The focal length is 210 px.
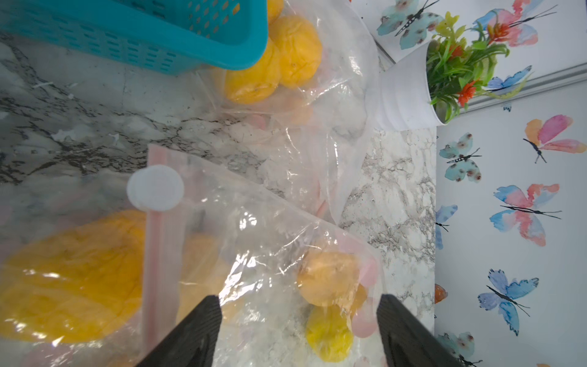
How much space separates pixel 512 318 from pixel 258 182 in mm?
717

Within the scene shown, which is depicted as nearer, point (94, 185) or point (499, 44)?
point (94, 185)

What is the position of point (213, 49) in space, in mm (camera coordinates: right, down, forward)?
(-48, -75, 120)

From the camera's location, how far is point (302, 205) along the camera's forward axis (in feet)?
0.966

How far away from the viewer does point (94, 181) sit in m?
0.163

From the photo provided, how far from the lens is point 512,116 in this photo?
55.7 centimetres

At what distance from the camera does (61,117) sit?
15.3cm

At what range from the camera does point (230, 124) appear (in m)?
0.233

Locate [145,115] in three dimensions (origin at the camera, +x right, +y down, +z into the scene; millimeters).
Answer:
(-135, -60, 185)

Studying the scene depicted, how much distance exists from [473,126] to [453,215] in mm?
257

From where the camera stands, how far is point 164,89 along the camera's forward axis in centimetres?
19.4

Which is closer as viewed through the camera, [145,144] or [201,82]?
[145,144]

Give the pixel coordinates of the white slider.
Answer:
(156,187)

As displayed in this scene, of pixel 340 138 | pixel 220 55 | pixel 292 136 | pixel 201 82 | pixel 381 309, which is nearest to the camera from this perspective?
pixel 381 309

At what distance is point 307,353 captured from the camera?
28.8 cm

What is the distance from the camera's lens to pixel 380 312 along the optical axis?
94mm

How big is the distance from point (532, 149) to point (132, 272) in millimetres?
822

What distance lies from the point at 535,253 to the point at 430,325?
0.994ft
